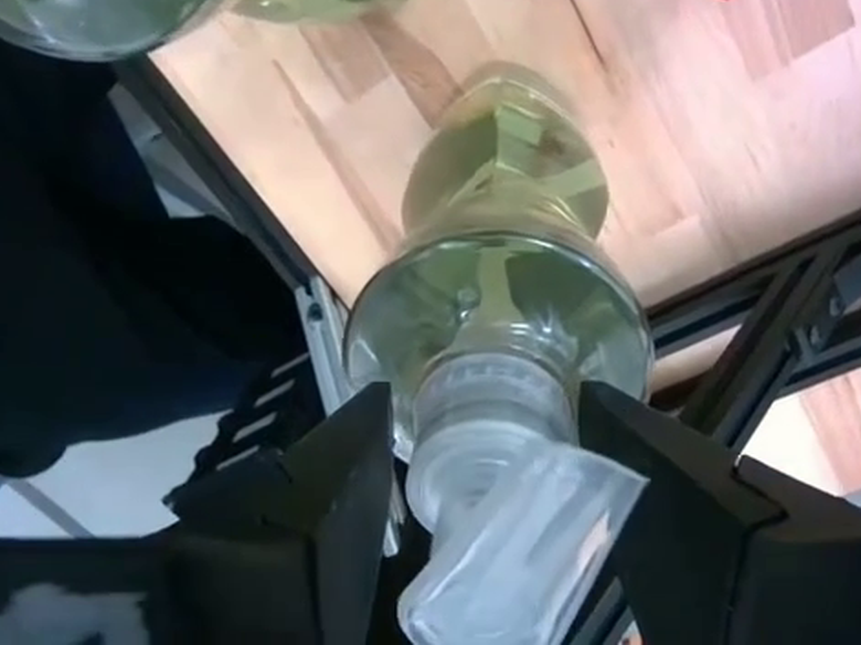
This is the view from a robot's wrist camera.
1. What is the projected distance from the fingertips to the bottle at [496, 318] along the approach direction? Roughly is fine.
2 cm.
